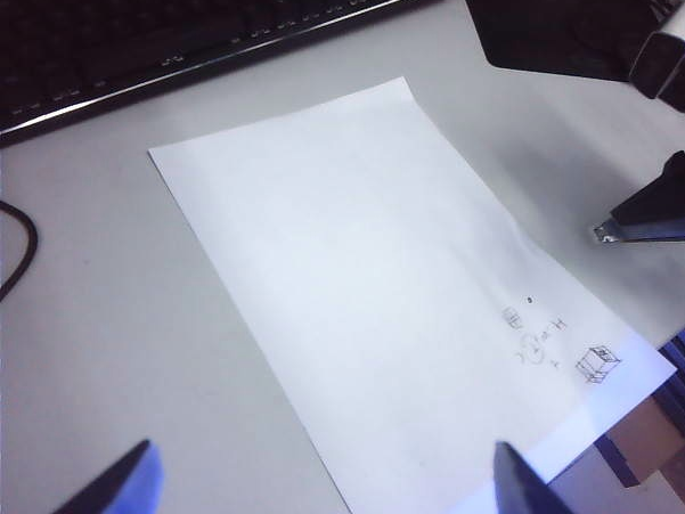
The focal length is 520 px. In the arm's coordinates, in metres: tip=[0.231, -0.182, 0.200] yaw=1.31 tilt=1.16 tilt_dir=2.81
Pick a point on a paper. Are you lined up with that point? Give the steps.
Paper: at (375, 274)
Going straight down, the gripper lands: below the image
Offset right in the image: about 0.040 m
Offset up in the image: about 0.155 m
Image right, in the arm's axes = (cos(yaw), sin(yaw)) = (cos(1.31), sin(1.31)) = (0.258, 0.966)
Image up, in the arm's axes = (-sin(yaw), cos(yaw)) = (-0.966, 0.258)
Move = offset right * image right + offset up * image up = 0.040 * (0.258, 0.966) + 0.155 * (-0.966, 0.258) = (-0.139, 0.079) m
New position = tip + move = (0.231, -0.182) + (-0.139, 0.079) = (0.092, -0.103) m
Length of the move = sqrt((-0.139)^2 + 0.079^2) = 0.160 m
Lined up (within 0.02 m)? 0.160 >= 0.02, so no
